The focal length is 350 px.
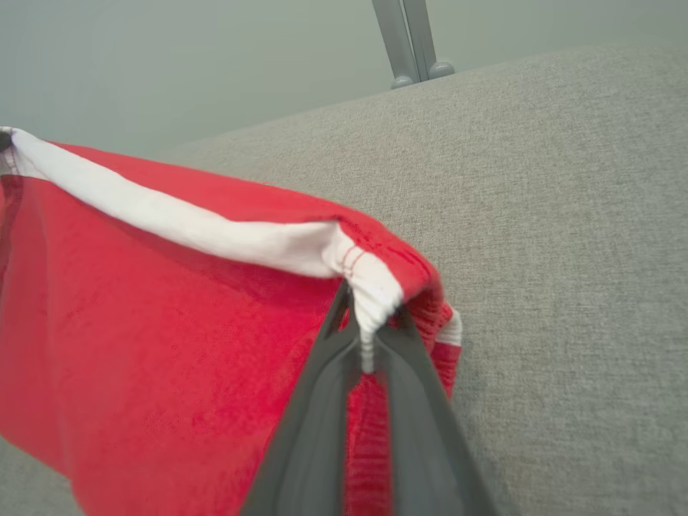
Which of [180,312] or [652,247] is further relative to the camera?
[180,312]

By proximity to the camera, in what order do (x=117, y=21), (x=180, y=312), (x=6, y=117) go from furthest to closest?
(x=6, y=117) > (x=117, y=21) > (x=180, y=312)

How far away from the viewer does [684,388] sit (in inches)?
3.76

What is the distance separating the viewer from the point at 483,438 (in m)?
0.107

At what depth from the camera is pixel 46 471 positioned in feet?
0.549

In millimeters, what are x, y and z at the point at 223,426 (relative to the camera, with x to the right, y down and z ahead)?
(-51, 72, 146)

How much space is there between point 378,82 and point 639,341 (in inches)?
22.45

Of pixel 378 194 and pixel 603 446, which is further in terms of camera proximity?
pixel 378 194

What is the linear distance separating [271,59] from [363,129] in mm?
428

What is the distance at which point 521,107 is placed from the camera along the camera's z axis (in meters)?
0.205

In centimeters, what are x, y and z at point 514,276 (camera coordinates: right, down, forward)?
(6.9, 0.7, 13.8)

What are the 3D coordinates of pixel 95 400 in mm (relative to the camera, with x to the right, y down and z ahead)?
(-124, 71, 170)

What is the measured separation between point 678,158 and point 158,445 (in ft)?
0.857

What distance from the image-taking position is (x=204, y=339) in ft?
0.553

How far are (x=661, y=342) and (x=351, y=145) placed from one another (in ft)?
0.654

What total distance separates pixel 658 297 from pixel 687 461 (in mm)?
53

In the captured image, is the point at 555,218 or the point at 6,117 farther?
the point at 6,117

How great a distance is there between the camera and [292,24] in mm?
545

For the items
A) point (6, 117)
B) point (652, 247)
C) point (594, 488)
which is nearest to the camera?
point (594, 488)

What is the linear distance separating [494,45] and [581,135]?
43.2 cm

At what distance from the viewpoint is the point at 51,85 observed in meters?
0.692

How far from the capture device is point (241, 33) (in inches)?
22.32

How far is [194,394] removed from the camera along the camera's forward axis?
159 mm
